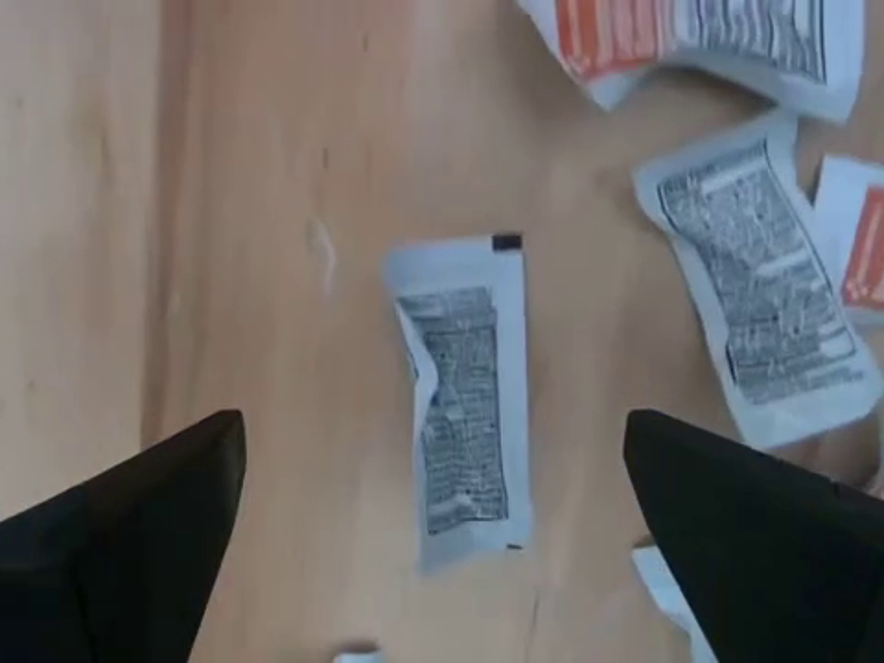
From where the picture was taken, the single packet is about 0.120 meters away.
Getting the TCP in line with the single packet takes 0.004 meters right and 0.002 meters up.
